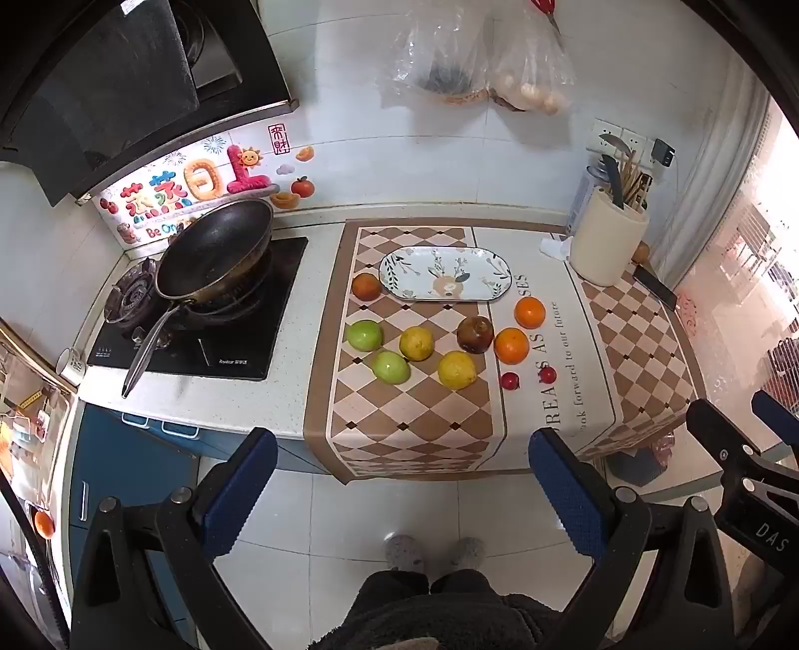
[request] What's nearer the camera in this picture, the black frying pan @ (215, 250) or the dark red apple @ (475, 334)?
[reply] The dark red apple
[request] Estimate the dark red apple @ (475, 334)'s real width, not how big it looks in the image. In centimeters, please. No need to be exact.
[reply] Roughly 7 centimeters
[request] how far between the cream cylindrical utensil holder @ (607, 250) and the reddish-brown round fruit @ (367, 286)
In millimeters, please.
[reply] Roughly 529 millimeters
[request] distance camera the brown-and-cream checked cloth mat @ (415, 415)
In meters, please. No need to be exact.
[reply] Roughly 0.48 meters
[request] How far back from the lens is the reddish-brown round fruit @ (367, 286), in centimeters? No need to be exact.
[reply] Roughly 58 centimeters
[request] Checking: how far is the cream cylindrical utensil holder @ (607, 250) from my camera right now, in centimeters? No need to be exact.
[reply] Roughly 54 centimeters
